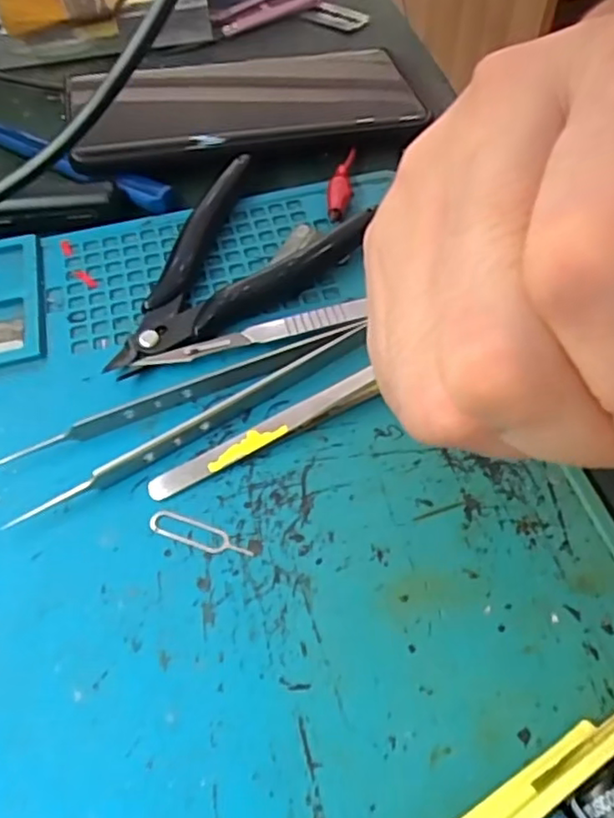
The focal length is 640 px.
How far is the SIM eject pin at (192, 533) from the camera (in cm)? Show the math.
Endpoints: (150, 518), (252, 556)
Actual size ≈ 3.2 cm
Size in the image = √((252 − 150)² + (556 − 518)²) = 109 px
Depth = focal length × actual size / size in the image = 640 × 3.2 / 109 = 18.8 cm
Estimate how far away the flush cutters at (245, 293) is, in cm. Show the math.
Endpoints: (244, 154), (124, 370)
Actual size ≈ 9.3 cm
Size in the image = √((244 − 124)² + (370 − 154)²) = 247 px
Depth = focal length × actual size / size in the image = 640 × 9.3 / 247 = 24.1 cm
